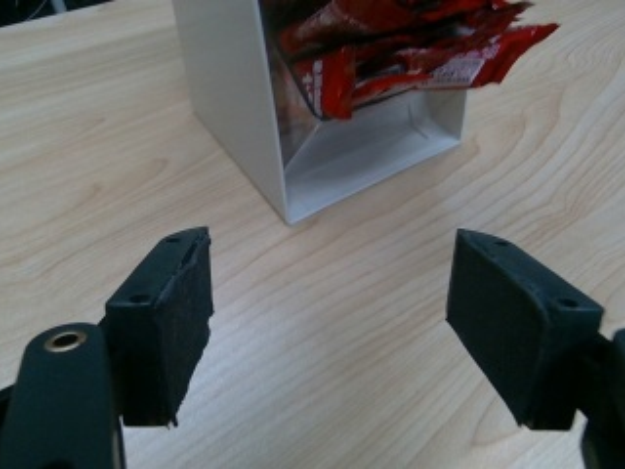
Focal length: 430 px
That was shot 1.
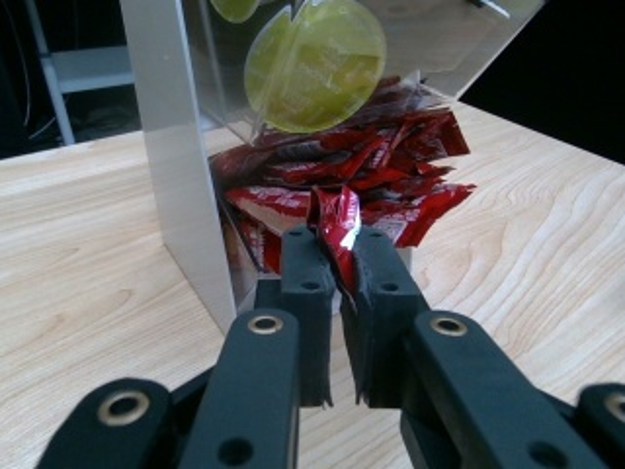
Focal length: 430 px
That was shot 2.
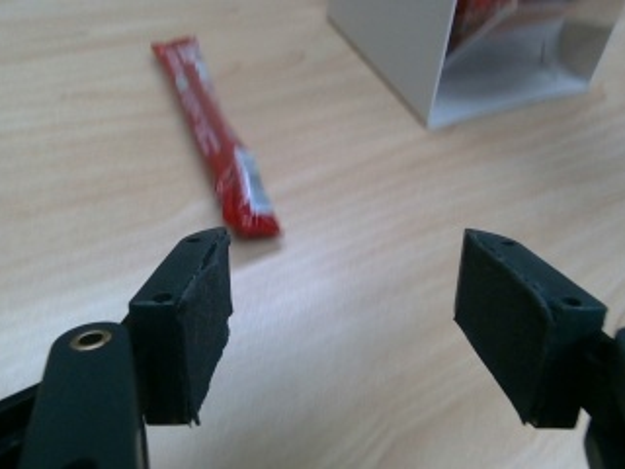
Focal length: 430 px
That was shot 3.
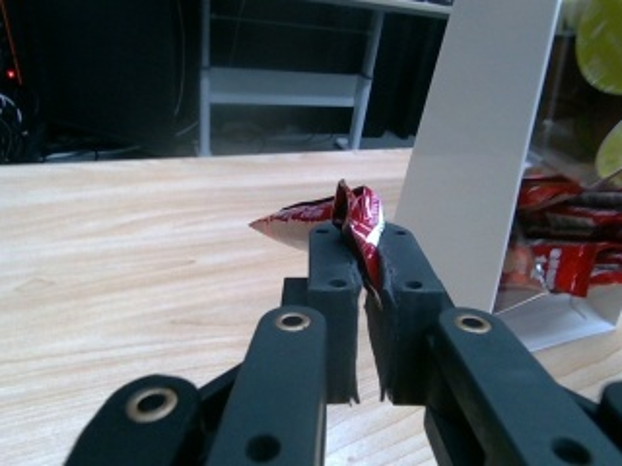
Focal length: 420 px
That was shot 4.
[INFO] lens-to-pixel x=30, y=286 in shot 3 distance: 15.4 cm.
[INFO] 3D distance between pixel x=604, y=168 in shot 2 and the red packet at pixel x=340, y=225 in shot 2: 48.1 cm.
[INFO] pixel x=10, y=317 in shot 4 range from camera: 25.2 cm.
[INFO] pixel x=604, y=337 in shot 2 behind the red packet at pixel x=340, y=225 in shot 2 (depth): 17.1 cm.
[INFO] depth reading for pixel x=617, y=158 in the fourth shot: 19.0 cm.
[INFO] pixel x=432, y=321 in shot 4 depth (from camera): 7.9 cm.
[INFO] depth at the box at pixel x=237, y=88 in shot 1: 21.3 cm.
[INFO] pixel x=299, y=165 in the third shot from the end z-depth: 18.7 cm.
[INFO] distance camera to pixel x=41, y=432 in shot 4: 20.0 cm.
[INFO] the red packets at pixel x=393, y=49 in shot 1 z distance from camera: 17.1 cm.
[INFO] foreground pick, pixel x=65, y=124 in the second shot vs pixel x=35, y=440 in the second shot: Pixel x=35, y=440 in the second shot.
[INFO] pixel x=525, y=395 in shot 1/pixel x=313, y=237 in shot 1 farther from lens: Pixel x=313, y=237 in shot 1.
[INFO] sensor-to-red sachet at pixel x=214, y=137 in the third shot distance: 19.5 cm.
